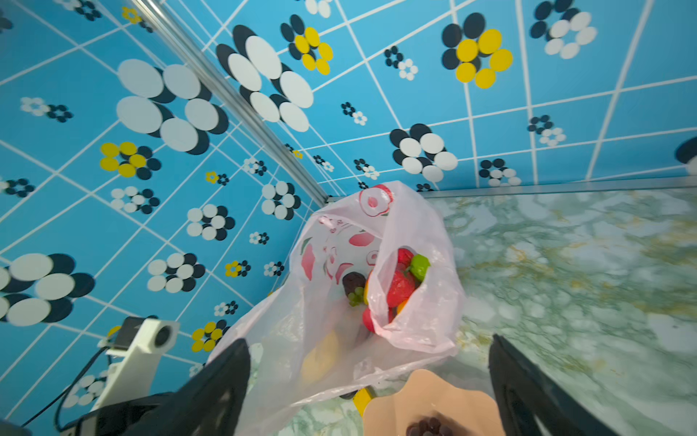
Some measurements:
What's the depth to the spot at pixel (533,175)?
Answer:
522 millimetres
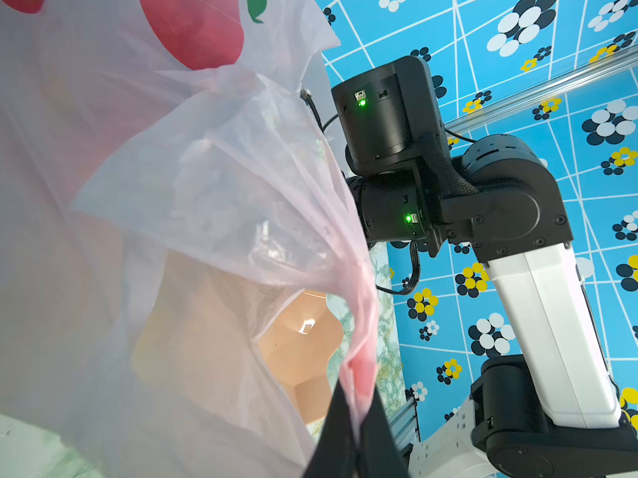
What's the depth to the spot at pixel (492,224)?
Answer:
154 millimetres
